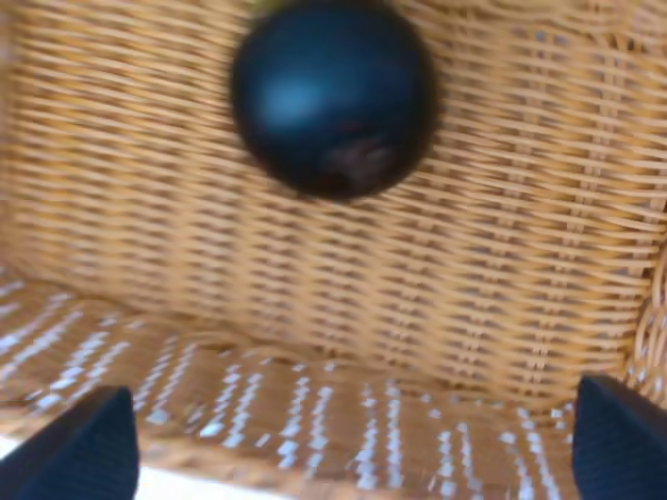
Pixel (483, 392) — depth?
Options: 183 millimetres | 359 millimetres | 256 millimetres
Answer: 256 millimetres
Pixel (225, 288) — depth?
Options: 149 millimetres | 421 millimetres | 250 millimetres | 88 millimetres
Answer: 250 millimetres
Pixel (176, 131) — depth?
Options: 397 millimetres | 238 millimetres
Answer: 238 millimetres
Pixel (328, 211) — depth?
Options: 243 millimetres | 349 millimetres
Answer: 243 millimetres
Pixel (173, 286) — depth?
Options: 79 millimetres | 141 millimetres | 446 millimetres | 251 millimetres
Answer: 251 millimetres
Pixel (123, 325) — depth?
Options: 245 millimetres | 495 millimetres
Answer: 245 millimetres
